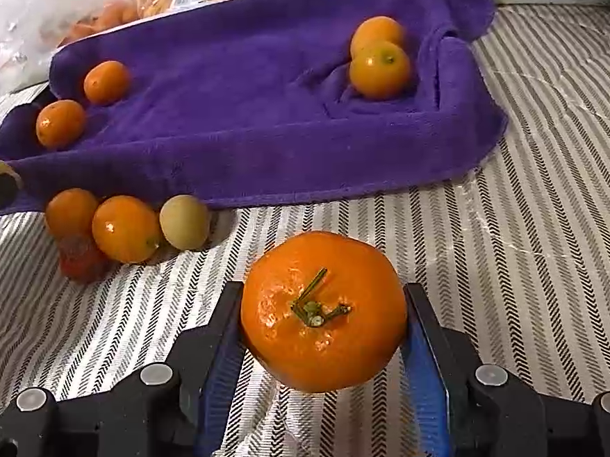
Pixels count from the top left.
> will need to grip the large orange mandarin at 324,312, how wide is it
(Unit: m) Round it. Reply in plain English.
roughly 0.04 meters
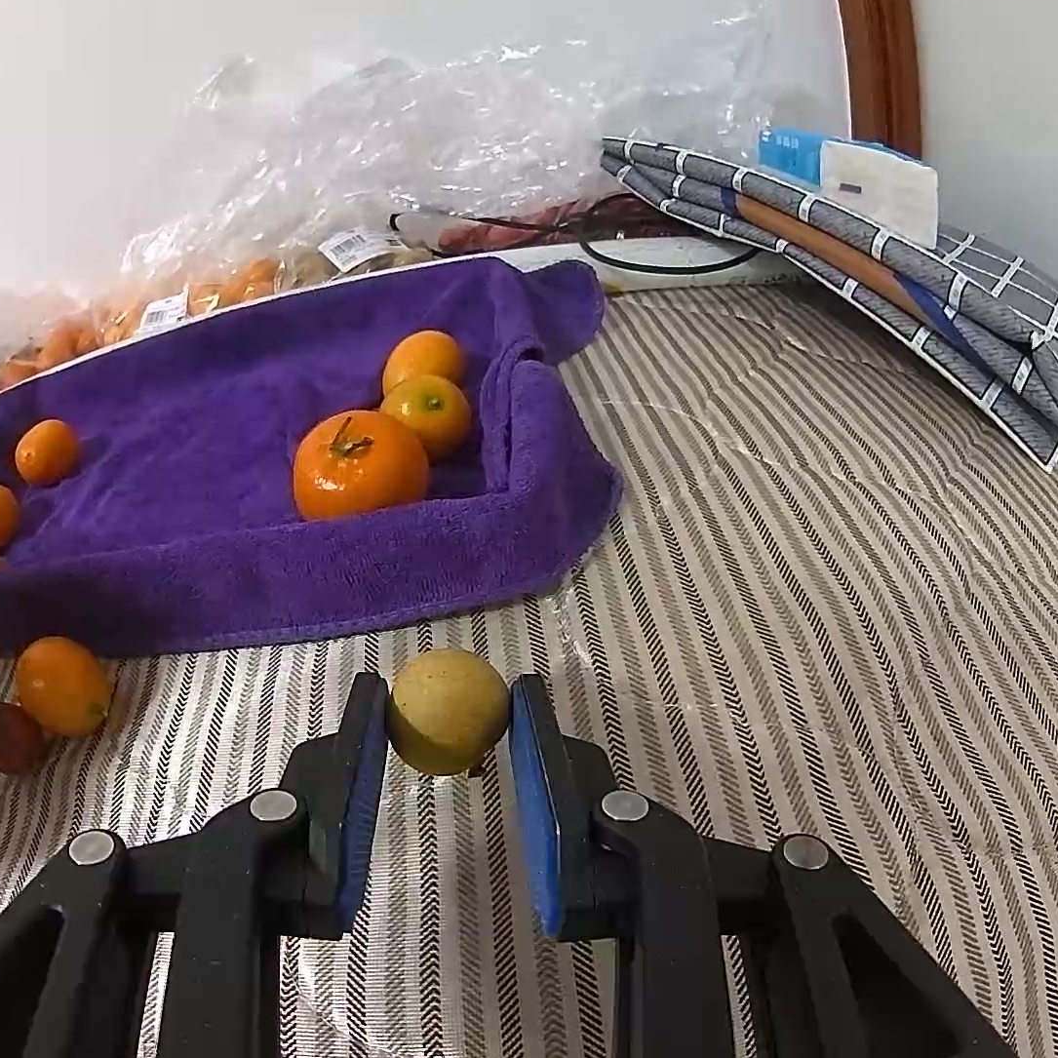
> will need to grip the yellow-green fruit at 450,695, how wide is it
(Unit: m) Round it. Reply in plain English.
roughly 0.02 meters
